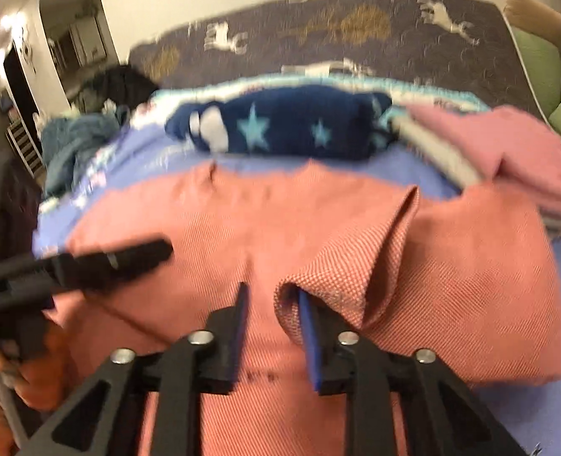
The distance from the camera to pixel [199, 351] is 7 cm.
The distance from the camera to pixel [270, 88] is 30 cm.
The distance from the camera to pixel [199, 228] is 23 cm.
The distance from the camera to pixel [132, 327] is 16 cm.
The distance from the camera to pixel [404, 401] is 6 cm.
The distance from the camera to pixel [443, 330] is 11 cm.
